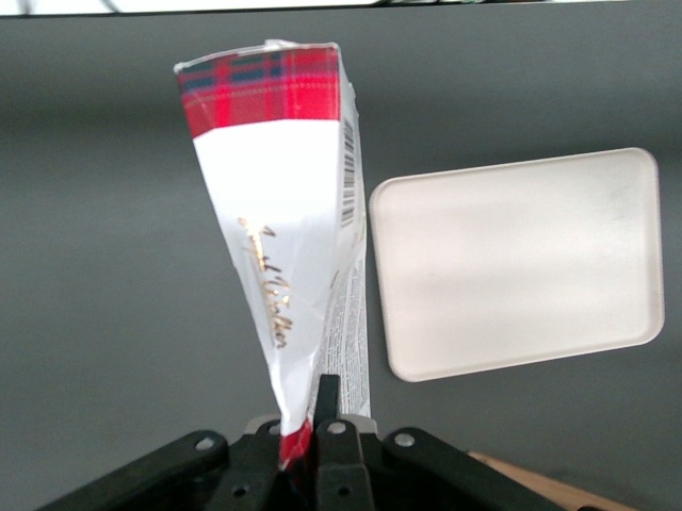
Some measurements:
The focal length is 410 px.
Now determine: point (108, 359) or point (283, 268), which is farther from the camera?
Point (108, 359), it's more distant.
